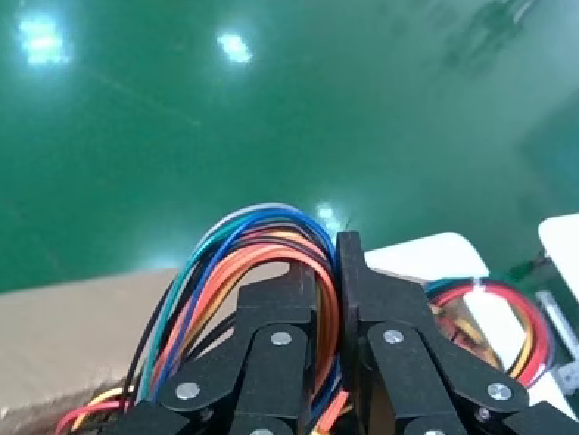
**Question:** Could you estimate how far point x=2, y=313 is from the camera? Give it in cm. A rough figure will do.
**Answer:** 29cm.

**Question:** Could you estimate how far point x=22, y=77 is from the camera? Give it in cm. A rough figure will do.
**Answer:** 153cm.

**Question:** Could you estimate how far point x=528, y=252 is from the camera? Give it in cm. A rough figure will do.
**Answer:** 270cm.

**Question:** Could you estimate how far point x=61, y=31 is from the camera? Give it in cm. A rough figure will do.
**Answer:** 166cm.

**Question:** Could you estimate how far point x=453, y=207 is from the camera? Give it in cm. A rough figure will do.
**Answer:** 252cm.

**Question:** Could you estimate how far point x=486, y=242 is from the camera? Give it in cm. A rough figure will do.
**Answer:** 255cm.

